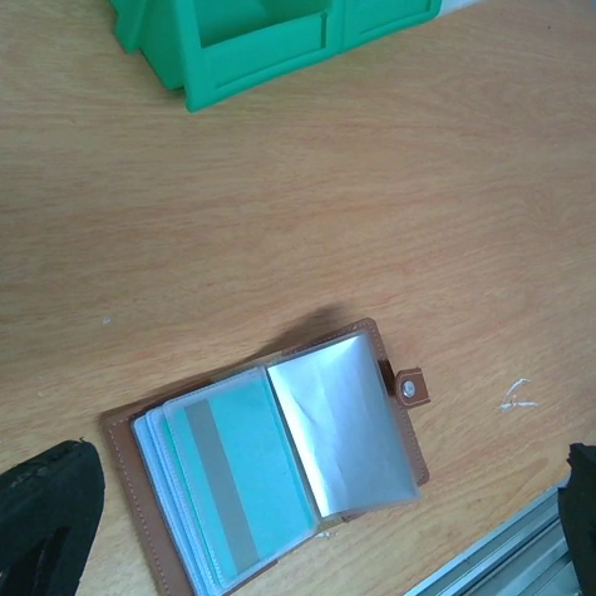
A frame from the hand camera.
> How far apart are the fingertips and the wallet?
17 centimetres
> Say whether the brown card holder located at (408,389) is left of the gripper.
No
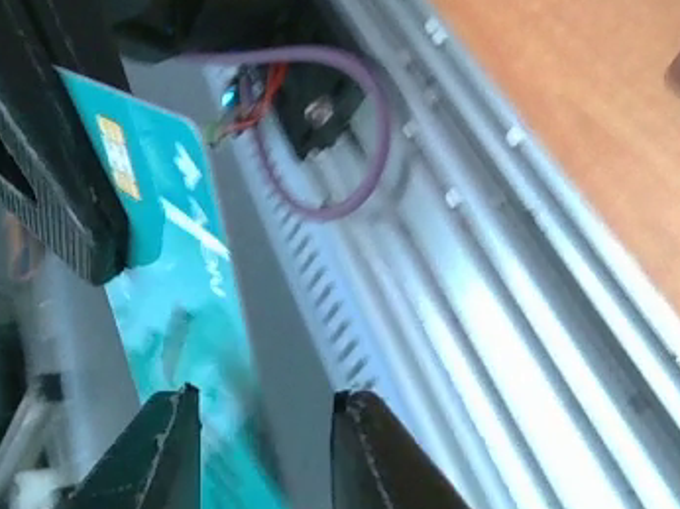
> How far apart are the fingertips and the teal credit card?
2 centimetres
